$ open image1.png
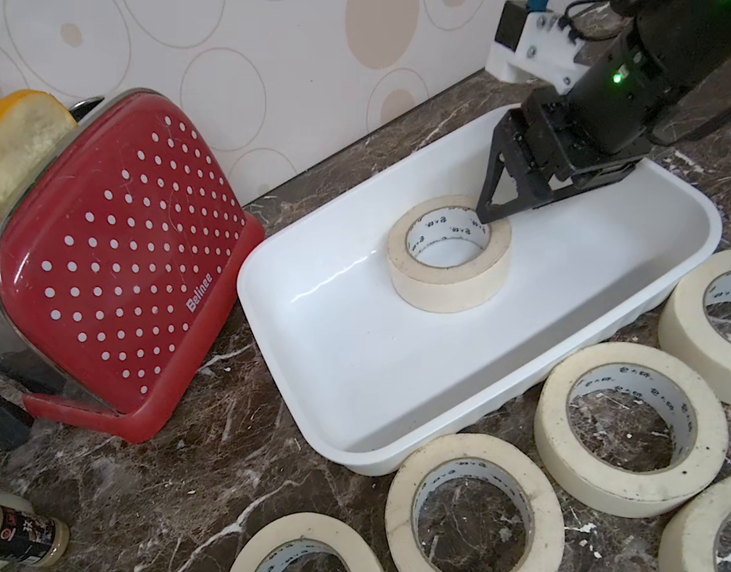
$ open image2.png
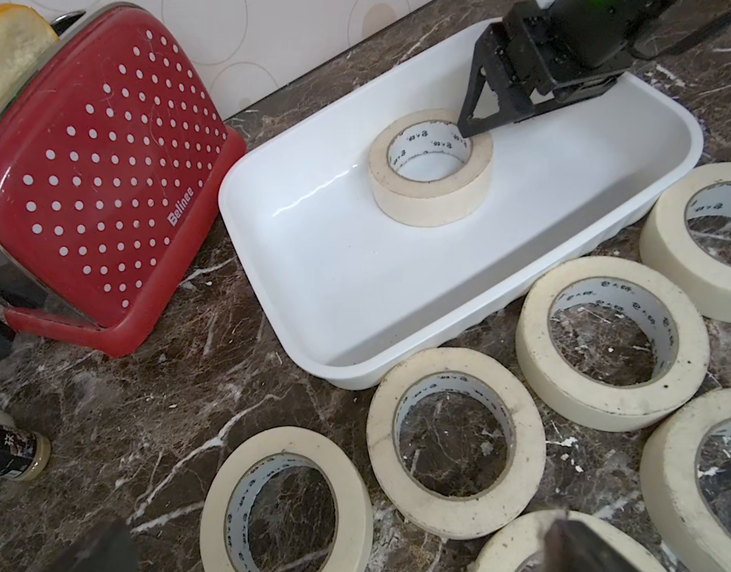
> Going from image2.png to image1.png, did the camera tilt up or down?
up
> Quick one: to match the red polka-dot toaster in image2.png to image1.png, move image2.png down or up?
down
